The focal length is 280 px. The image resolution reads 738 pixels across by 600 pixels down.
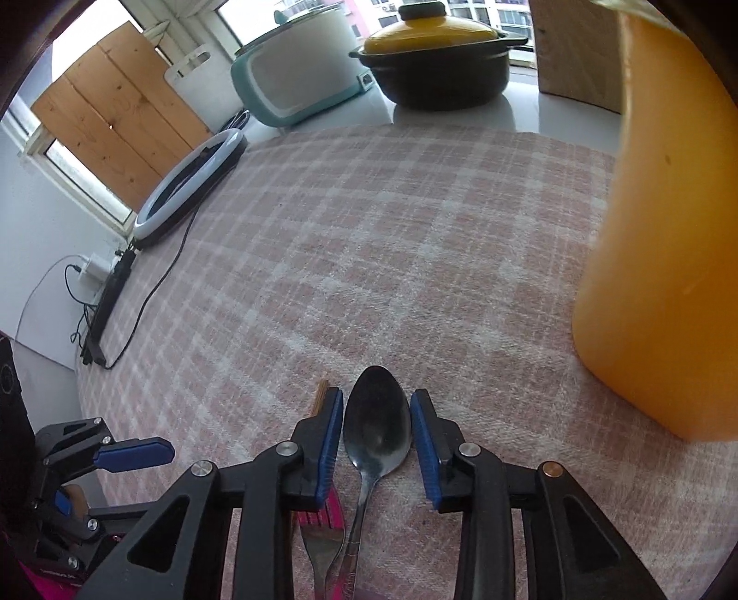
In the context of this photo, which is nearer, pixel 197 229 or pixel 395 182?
pixel 395 182

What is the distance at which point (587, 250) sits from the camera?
123 mm

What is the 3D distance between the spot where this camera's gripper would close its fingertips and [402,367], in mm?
21

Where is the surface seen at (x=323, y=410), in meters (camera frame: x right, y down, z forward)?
(-0.018, 0.034, 0.103)

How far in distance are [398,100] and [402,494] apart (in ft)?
1.112

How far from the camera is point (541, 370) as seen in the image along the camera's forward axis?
11.1cm

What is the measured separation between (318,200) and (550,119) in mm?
236

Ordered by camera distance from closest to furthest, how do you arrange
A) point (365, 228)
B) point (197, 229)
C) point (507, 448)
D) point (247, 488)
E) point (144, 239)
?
1. point (247, 488)
2. point (507, 448)
3. point (365, 228)
4. point (197, 229)
5. point (144, 239)

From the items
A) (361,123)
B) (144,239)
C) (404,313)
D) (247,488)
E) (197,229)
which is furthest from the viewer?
(144,239)

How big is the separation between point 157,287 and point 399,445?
12.79 inches

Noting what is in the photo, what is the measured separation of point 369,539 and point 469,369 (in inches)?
3.74

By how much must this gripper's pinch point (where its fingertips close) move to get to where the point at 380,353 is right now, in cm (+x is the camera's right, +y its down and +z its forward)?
(0.4, -2.0, 1.4)

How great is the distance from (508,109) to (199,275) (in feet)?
1.139

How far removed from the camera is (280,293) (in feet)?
0.605

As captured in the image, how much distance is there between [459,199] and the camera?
166 millimetres

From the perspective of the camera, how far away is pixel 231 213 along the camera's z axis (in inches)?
10.37

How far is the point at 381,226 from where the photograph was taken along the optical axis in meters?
0.178

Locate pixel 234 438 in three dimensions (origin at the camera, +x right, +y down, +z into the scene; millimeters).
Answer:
(-86, 74, 152)

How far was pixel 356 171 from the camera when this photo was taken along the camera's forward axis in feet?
0.705

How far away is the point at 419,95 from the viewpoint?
0.701 feet

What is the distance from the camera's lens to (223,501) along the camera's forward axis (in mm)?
62

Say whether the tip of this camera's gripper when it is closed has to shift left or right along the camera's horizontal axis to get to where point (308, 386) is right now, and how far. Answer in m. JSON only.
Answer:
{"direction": "left", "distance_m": 0.035}

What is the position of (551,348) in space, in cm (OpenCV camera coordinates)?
(8.5, 1.3, 11.4)

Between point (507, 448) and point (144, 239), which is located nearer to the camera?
point (507, 448)

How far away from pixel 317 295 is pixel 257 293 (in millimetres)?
53

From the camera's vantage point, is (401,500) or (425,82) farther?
(425,82)

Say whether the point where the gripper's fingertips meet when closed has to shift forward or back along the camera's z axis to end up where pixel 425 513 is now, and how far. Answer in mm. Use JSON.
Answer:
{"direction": "back", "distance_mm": 25}
